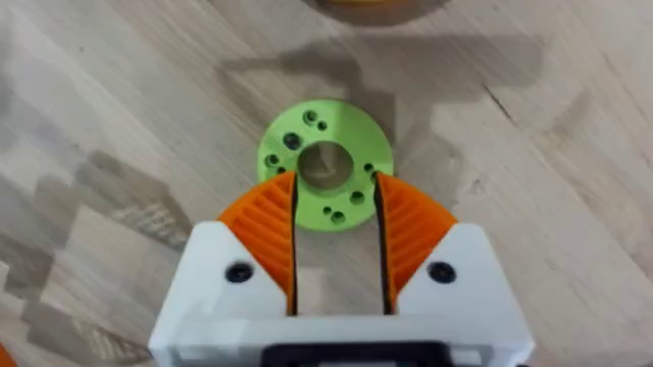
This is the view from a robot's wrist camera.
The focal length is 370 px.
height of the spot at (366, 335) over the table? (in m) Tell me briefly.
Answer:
It's 0.182 m up.
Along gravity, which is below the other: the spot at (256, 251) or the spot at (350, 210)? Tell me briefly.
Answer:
The spot at (350, 210) is lower.
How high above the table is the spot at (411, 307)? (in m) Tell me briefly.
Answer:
It's 0.173 m up.
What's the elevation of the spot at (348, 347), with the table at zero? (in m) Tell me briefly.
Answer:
Its height is 0.185 m.
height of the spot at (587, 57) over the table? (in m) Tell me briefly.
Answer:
Its height is 0.000 m.
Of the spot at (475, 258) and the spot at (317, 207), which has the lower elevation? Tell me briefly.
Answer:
The spot at (317, 207) is lower.
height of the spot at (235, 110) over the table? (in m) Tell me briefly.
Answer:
It's 0.000 m up.
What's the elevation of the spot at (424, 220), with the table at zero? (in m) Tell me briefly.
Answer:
Its height is 0.139 m.
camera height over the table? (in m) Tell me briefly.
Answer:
It's 0.253 m up.
